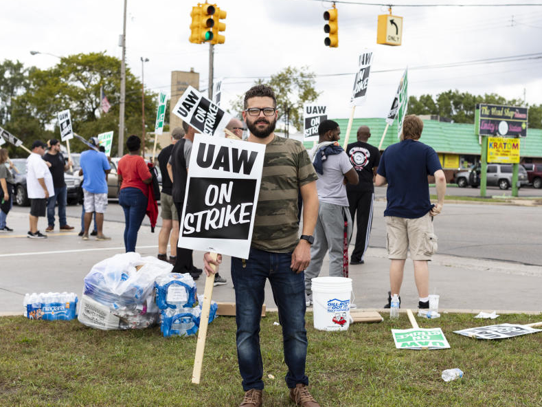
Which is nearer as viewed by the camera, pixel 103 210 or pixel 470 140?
pixel 103 210

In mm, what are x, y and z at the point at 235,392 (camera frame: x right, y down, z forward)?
(-228, 1232, 4264)

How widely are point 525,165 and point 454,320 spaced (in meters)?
42.2

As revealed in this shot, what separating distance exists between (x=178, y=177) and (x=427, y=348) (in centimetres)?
395

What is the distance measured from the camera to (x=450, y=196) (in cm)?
3107

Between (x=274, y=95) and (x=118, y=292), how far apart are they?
264 cm

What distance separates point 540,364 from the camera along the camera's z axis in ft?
15.6

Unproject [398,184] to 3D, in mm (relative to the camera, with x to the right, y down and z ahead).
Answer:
(1254, -185, 6424)

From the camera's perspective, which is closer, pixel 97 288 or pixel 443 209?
pixel 97 288

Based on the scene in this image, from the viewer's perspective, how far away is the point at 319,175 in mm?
7326

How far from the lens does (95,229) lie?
44.8 feet

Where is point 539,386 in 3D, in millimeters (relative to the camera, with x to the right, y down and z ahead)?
(1771, 1203, 4309)

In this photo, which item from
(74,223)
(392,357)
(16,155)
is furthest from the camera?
(16,155)

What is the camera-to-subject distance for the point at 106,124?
55800 millimetres

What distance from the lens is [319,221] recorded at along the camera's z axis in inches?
292

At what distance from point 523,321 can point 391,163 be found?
76.5 inches

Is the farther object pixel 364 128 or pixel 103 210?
pixel 103 210

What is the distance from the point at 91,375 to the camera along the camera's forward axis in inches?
181

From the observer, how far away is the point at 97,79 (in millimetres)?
62855

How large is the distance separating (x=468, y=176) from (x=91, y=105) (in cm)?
3647

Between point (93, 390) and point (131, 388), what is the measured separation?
24cm

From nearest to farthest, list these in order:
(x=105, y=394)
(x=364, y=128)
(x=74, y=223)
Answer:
(x=105, y=394), (x=364, y=128), (x=74, y=223)

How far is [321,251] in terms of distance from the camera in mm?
7375
